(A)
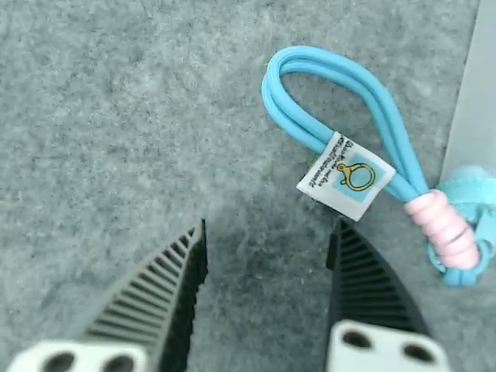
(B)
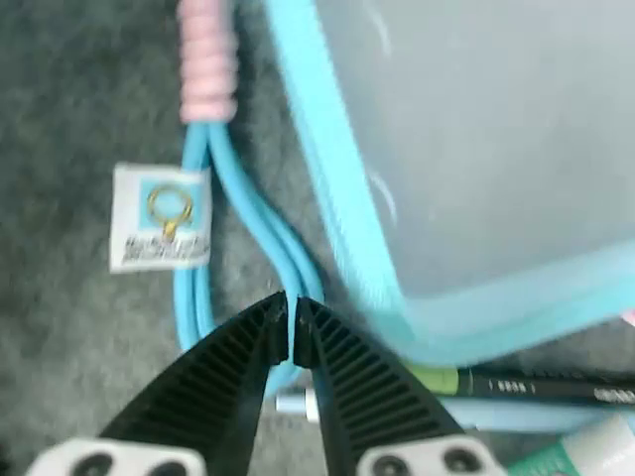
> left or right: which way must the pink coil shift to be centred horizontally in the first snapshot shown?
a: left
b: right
a
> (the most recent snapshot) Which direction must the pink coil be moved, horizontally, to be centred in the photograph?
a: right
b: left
a
